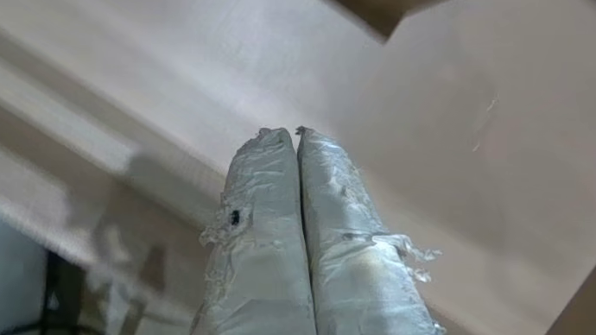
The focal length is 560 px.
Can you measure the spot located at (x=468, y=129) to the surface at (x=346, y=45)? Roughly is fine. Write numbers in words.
eleven centimetres
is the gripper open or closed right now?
it's closed, or very nearly so.
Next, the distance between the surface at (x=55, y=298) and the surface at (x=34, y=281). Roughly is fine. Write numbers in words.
three centimetres
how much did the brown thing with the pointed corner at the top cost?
can't tell from a photo
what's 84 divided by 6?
14
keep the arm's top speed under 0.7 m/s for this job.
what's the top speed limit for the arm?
0.7 m/s
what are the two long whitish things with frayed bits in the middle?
they look like the gripper's fingers, wrapped in something like worn tape.
